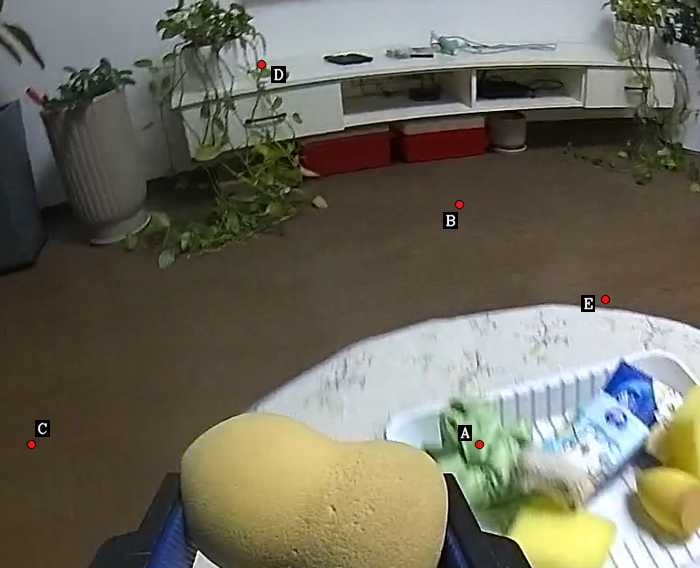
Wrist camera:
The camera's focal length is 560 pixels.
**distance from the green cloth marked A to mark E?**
Close to 114.4cm.

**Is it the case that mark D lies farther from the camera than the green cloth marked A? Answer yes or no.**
yes

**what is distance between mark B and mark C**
It's about 141.1cm.

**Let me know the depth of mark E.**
The depth is 131.9cm.

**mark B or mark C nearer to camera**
The nearer one is mark C.

